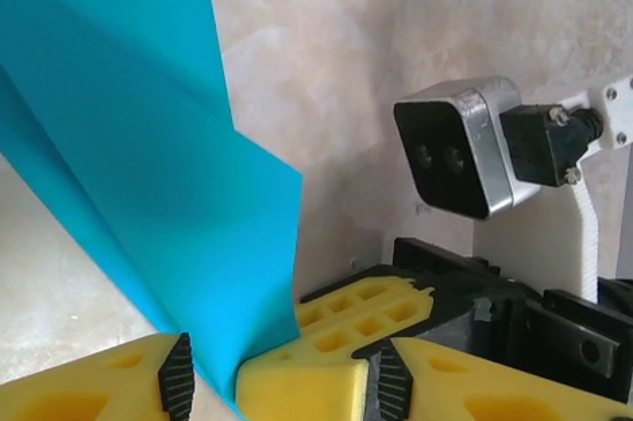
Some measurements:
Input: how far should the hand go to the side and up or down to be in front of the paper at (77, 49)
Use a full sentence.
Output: To aim the arm at the paper, jog it 1.8 inches left and 1.8 inches up.
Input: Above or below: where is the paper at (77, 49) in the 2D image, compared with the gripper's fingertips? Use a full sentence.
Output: The paper at (77, 49) appears above the gripper's fingertips in the 2D image.
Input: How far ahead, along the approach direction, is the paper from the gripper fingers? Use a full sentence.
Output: The axial distance from the jaws to the paper is 1.7 inches.
